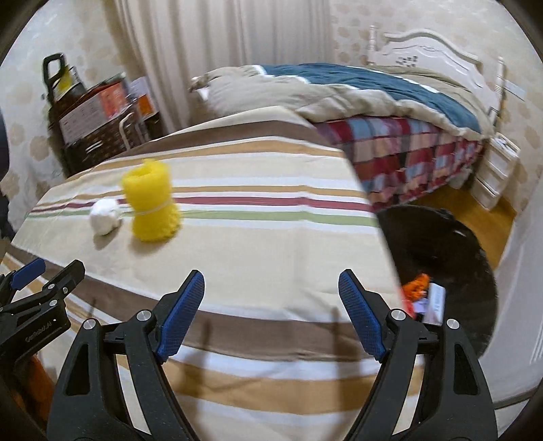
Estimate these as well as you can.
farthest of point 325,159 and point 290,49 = Point 290,49.
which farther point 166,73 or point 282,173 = Point 166,73.
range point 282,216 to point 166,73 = 1904 millimeters.
